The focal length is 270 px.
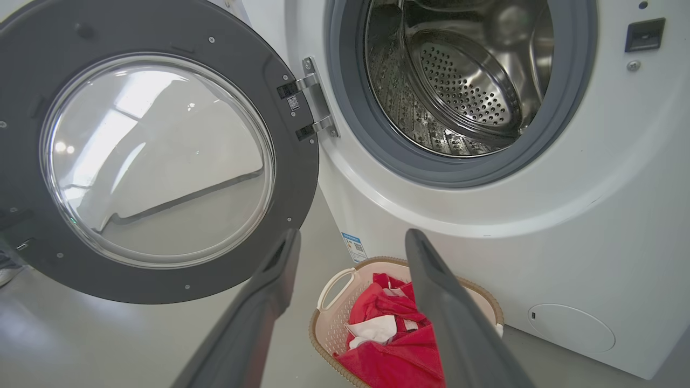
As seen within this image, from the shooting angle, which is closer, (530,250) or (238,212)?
(530,250)

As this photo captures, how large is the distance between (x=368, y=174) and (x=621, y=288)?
1.167 ft

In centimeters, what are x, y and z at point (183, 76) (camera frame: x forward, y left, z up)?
(34.7, 21.1, 15.4)

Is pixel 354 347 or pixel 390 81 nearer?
pixel 354 347

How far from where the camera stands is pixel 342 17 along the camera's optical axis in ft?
1.132

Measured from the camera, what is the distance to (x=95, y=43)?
0.981ft

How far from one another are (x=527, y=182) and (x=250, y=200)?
1.281ft

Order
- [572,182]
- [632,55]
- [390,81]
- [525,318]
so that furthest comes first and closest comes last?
[390,81] > [525,318] > [572,182] > [632,55]

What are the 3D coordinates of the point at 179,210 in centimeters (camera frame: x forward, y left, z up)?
(40.0, 24.7, -2.9)

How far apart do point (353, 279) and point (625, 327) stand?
0.388 metres

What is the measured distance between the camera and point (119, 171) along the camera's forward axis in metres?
0.349

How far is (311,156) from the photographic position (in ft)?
1.508

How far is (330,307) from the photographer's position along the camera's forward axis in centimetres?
48.2

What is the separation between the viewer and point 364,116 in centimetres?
43.0

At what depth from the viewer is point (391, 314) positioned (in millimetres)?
449

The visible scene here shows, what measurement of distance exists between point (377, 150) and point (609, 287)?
335 mm

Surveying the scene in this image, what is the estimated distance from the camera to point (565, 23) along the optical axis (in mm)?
210

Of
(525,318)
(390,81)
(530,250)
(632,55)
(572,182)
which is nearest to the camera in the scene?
(632,55)

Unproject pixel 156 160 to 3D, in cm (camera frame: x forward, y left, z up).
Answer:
(36.7, 26.0, 4.4)

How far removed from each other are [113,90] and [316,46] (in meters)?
0.273

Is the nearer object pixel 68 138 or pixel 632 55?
pixel 632 55

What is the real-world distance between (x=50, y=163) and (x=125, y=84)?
130 mm

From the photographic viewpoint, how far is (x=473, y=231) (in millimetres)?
383
